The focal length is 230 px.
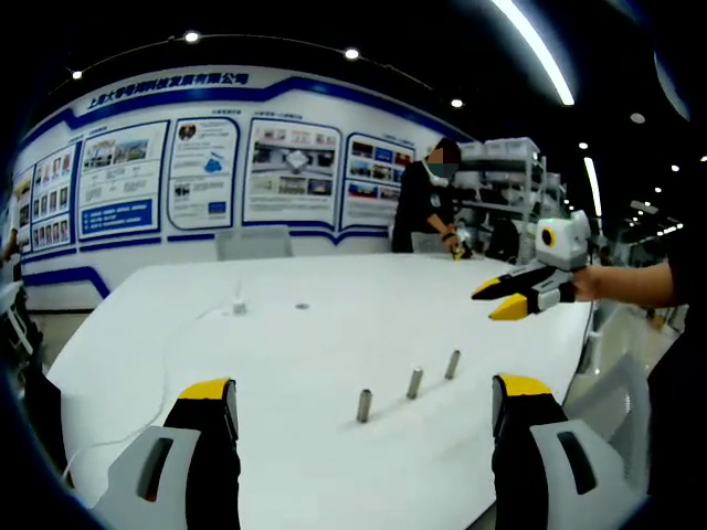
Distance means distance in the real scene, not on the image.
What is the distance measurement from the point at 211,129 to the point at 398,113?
2.14 meters

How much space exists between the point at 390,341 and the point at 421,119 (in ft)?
10.26

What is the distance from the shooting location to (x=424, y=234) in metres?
1.59

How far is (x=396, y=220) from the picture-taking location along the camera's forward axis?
67.06 inches

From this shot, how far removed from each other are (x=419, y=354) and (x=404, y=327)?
4.56 inches

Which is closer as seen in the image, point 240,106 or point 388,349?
point 388,349

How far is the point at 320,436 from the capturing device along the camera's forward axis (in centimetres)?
24.0

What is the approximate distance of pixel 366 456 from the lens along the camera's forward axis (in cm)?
21.5

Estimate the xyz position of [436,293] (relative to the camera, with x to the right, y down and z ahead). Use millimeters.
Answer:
(276, 83, 813)

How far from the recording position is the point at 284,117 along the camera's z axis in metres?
1.84

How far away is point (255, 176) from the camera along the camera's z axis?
1894mm

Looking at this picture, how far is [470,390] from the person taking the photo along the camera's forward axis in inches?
13.10

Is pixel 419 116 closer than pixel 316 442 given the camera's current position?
No

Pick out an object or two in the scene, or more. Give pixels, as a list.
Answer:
- Chinese-lettered heading (166, 84)

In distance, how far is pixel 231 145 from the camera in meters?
1.68

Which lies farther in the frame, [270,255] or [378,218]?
[378,218]

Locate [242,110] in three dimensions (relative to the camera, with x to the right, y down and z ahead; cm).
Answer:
(-111.0, -149.8, 161.4)

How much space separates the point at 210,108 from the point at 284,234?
5.366 feet
